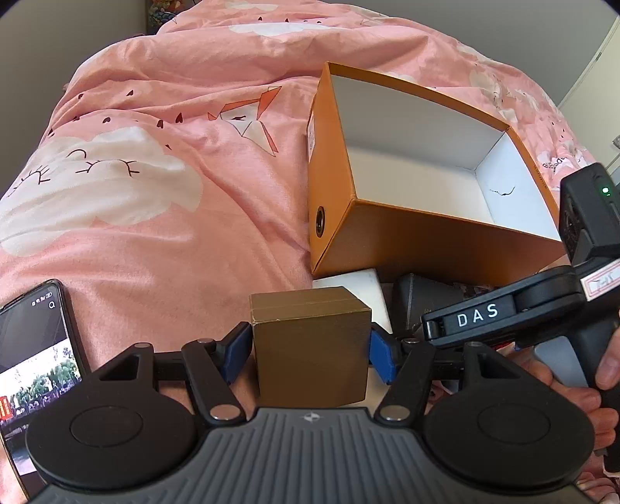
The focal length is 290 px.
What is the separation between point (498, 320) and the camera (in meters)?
0.136

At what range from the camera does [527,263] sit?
26.8 cm

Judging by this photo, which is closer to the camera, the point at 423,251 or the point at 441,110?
the point at 423,251

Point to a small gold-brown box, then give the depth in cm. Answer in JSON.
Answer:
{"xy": [310, 345], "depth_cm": 13.0}

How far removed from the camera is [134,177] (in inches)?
7.73

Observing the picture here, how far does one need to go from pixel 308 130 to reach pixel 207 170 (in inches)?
5.69

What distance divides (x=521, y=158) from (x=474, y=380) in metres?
0.403

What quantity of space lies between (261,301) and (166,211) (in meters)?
0.107

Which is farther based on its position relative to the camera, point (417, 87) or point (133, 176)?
point (417, 87)

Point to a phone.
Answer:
(35, 372)

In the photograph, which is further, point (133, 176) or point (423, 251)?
point (423, 251)

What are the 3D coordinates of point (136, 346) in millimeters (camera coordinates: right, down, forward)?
(-63, 31, 86)

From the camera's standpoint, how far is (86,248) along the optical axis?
0.130 meters

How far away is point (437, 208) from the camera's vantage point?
365 millimetres

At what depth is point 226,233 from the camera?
25.4 cm

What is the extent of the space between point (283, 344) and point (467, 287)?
0.259m

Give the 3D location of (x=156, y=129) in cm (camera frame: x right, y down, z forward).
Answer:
(-17.3, -14.5, 26.2)

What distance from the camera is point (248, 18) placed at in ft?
1.658

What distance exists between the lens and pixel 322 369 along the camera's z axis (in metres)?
0.133

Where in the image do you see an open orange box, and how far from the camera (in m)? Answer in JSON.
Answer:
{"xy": [388, 233], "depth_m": 0.209}
